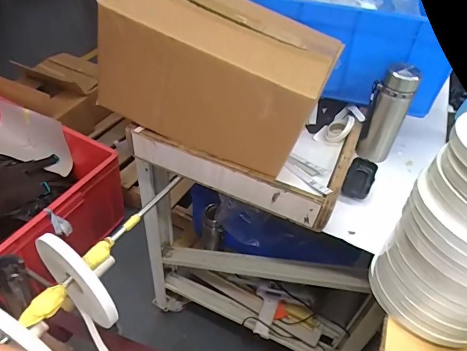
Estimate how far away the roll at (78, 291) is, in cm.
53.9
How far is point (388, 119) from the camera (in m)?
0.708
